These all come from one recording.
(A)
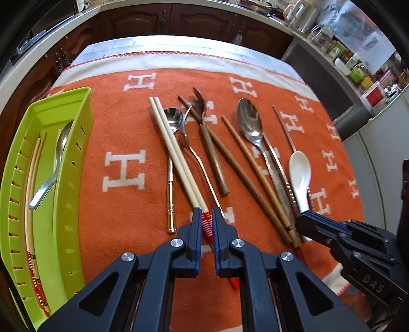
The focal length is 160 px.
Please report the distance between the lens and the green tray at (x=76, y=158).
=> The camera is 4.7 inches from the green tray at (x=76, y=158).
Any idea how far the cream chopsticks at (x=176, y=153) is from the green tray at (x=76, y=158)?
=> 4.2 inches or so.
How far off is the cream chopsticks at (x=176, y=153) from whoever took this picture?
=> Close to 6.1 inches.
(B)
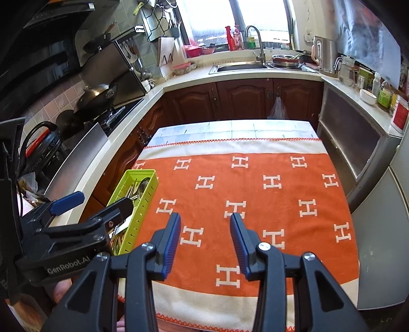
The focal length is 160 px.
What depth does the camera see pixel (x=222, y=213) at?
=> Somewhere near 13.5 inches.
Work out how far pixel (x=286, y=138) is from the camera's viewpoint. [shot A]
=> Roughly 8.6 inches.
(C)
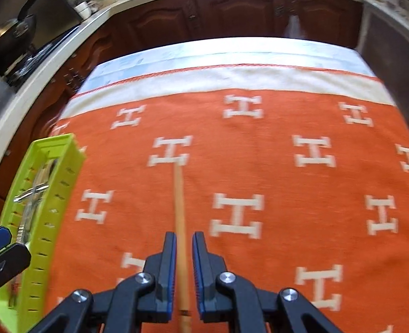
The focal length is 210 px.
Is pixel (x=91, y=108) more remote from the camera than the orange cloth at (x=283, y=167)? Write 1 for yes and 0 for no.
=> 1
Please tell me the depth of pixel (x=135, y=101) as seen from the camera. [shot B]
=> It's 31.7 inches away.
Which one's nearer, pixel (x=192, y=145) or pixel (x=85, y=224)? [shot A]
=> Pixel (x=85, y=224), it seems.
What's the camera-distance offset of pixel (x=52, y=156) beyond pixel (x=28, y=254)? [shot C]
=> Just about 7.8 inches.
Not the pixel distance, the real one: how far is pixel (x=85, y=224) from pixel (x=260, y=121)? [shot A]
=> About 9.5 inches apart.
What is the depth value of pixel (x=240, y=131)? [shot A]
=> It's roughly 7.8 inches from the lens.
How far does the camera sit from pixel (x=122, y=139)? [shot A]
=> I'd say 6.2 inches.
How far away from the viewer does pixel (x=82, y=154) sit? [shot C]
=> 10.6 inches or so.
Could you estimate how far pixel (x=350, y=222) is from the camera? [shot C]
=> 6.5 inches from the camera.
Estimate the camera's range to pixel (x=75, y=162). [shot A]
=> I'd estimate 4.5 inches.
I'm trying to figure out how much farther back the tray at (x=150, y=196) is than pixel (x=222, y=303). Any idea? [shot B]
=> Approximately 7.4 inches.
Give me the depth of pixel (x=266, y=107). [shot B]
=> Depth: 36.0 inches.
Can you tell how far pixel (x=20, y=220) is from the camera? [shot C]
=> It's about 8.8 inches away.
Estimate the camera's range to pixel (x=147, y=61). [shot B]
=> Maybe 34.3 inches.
